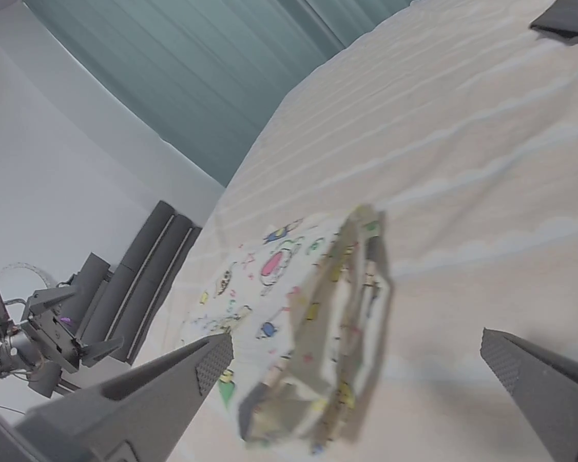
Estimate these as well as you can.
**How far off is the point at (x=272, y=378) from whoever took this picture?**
14.5 centimetres.

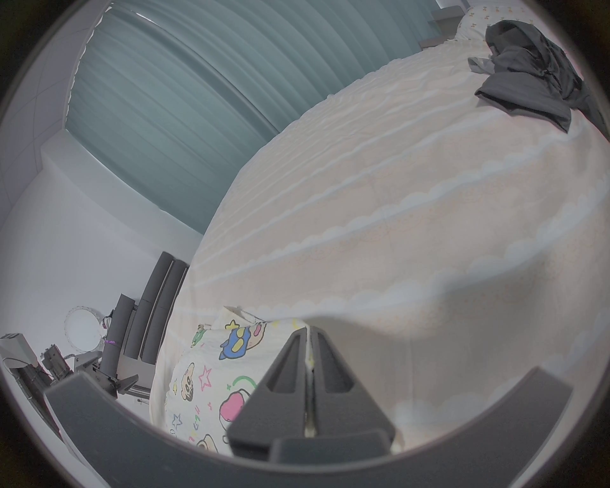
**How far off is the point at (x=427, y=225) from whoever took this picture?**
10.9 centimetres.

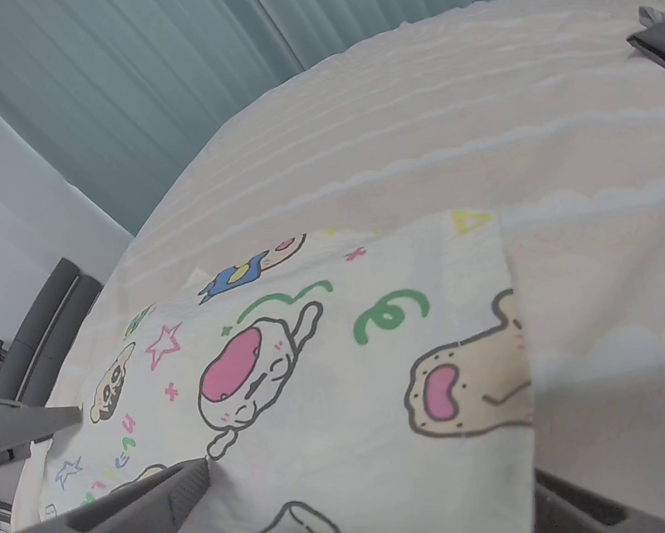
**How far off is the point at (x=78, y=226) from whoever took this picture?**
156.6 centimetres.

